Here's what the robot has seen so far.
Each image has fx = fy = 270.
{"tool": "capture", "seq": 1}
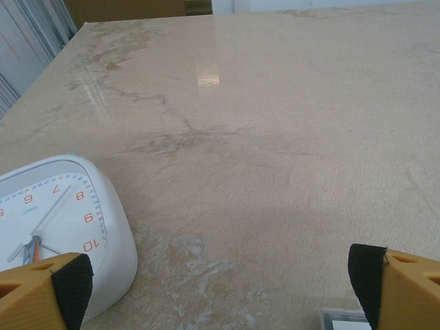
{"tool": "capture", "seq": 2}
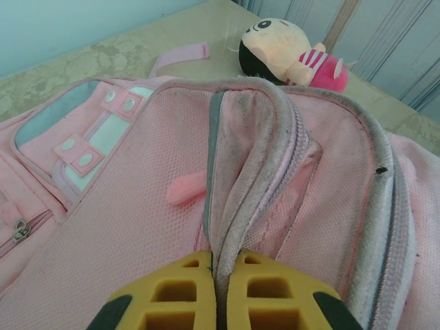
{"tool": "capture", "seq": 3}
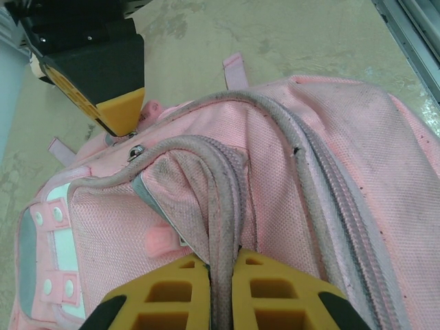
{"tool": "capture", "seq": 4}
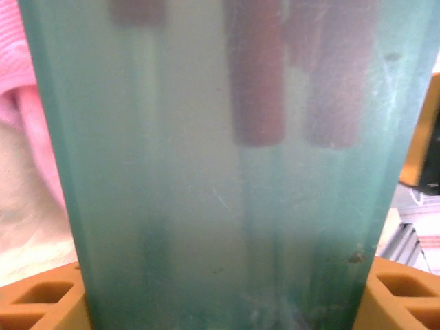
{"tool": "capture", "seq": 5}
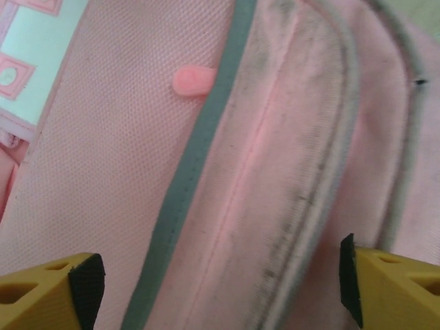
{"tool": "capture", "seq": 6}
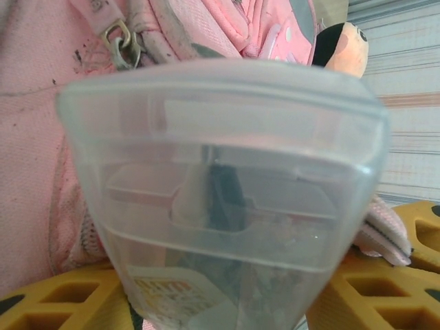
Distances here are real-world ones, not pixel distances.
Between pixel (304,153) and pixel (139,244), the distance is 4.1 cm.
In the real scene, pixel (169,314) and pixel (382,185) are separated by 68.3 cm, point to point.
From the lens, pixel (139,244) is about 6.0 cm away.
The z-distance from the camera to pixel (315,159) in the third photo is 8.9 cm.
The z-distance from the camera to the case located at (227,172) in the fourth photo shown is 5.0 cm.
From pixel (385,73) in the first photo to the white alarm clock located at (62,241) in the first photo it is 30.6 cm.
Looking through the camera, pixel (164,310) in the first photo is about 14.7 cm away.
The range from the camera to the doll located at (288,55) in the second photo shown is 39.6 cm.
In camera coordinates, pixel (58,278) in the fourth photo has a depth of 6.9 cm.
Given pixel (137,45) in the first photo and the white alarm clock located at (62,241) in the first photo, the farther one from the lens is pixel (137,45) in the first photo.
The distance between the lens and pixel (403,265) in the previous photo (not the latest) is 7.4 cm.
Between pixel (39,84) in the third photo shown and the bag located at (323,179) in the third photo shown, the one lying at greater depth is pixel (39,84) in the third photo shown.
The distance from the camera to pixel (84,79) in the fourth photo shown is 4.5 cm.
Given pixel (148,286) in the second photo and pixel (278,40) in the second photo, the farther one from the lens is pixel (278,40) in the second photo.
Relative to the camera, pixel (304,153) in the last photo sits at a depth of 5.0 cm.
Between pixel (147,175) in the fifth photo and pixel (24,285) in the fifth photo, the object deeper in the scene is pixel (147,175) in the fifth photo.
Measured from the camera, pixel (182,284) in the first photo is 15.5 cm away.
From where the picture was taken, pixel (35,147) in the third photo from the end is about 18.1 cm away.
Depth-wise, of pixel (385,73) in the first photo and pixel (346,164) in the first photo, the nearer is pixel (346,164) in the first photo.
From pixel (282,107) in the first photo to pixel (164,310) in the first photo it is 18.8 cm.
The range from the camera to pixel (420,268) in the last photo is 8.3 cm.
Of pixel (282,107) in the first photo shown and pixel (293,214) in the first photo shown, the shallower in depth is pixel (293,214) in the first photo shown.
